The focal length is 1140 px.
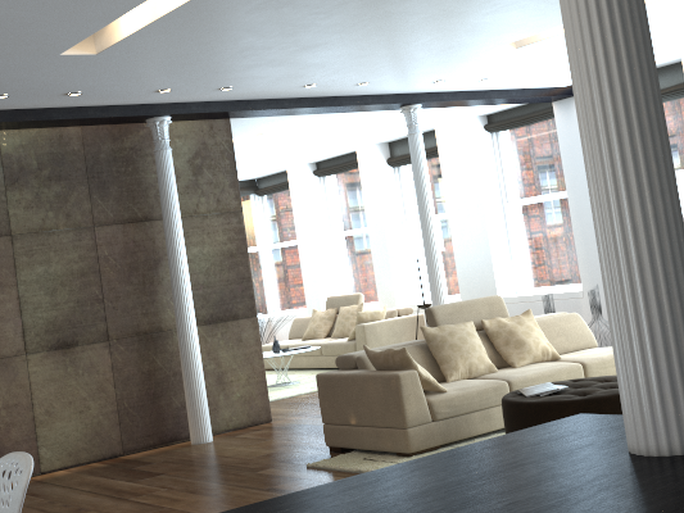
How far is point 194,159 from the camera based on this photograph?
10.5 metres

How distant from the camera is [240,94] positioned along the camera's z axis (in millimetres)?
10044

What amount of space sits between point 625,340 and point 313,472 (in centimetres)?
581

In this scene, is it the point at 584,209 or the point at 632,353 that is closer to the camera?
the point at 632,353

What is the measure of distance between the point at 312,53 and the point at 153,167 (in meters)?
2.35

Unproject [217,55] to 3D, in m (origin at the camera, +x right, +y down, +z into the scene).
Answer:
(-0.90, -1.46, 8.15)

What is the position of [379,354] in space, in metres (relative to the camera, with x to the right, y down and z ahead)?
(0.26, 0.69, 8.08)

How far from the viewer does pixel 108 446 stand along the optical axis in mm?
9789

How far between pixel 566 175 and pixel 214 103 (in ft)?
16.0

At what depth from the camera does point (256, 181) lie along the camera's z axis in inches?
757

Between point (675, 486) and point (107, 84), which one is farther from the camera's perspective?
point (107, 84)

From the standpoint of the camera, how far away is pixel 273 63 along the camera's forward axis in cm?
879

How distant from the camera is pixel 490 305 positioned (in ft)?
30.7

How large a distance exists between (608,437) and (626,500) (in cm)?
58

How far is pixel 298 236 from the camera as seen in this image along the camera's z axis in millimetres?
17875

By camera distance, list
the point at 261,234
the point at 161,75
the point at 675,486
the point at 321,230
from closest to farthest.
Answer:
1. the point at 675,486
2. the point at 161,75
3. the point at 321,230
4. the point at 261,234

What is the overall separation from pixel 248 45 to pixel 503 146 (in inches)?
282

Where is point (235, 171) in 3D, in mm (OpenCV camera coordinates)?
(-1016, -813, 10774)

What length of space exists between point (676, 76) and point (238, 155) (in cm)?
575

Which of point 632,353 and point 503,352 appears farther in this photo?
point 503,352

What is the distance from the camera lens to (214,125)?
10.7 m

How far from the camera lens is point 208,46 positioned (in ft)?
25.6

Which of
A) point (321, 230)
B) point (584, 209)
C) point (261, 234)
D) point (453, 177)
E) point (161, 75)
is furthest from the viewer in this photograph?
point (261, 234)
